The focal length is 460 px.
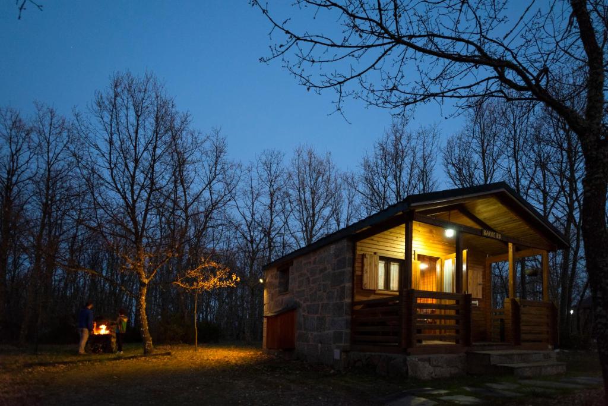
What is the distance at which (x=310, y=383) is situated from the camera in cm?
924

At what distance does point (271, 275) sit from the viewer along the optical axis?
54.2 ft

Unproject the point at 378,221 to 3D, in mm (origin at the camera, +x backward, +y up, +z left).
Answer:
(-10320, -410, -1661)

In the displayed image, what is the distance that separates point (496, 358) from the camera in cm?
967

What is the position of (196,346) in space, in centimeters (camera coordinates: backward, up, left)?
(-1652, -513, 384)

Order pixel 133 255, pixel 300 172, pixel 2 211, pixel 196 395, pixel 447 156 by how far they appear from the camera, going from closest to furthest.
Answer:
pixel 196 395 → pixel 133 255 → pixel 2 211 → pixel 447 156 → pixel 300 172

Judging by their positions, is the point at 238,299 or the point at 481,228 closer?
the point at 481,228

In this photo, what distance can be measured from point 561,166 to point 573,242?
16.0 ft

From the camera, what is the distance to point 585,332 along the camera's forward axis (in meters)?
20.6

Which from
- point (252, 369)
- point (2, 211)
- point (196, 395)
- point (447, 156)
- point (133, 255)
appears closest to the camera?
point (196, 395)

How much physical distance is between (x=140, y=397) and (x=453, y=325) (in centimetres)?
655

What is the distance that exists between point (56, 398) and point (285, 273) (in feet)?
28.6

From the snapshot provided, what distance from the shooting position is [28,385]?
870 cm

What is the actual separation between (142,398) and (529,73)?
748cm

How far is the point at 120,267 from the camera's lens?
14.3 m

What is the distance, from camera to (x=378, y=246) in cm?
1227

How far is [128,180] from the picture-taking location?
15117 mm

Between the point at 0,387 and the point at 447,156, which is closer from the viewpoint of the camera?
the point at 0,387

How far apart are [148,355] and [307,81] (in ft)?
38.3

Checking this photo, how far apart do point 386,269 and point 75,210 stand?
10497 mm

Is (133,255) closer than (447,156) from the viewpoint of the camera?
Yes

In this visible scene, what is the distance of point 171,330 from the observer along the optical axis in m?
19.5

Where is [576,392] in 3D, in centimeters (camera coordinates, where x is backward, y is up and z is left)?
(-721, -294, -424)
